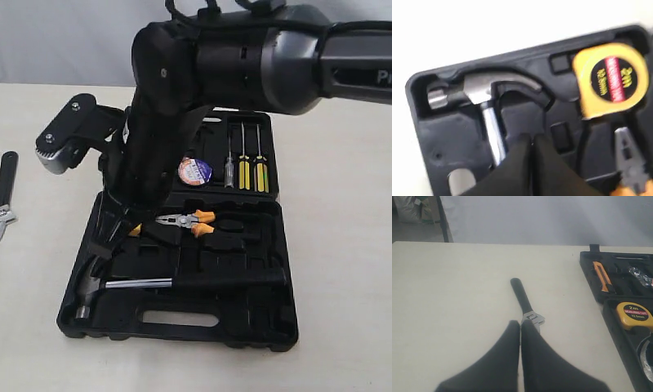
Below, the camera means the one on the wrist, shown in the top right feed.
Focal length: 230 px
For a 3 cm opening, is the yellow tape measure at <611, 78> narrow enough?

no

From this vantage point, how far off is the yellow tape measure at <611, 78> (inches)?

Approximately 7.4 in.

